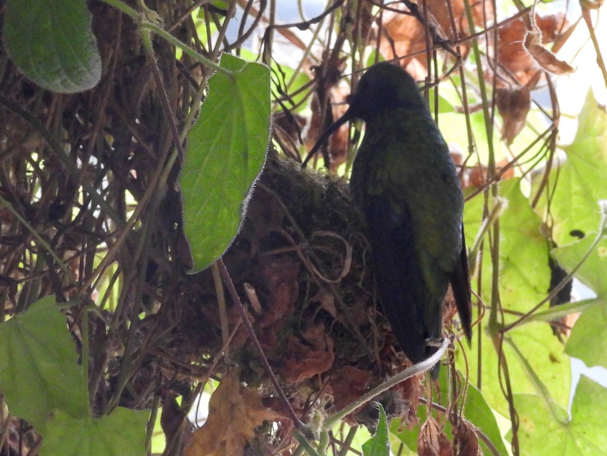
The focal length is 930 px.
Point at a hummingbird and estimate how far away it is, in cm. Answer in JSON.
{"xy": [407, 207], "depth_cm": 28.3}
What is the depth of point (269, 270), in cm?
26.4
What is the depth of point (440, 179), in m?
0.286
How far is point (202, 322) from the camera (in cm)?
26.6
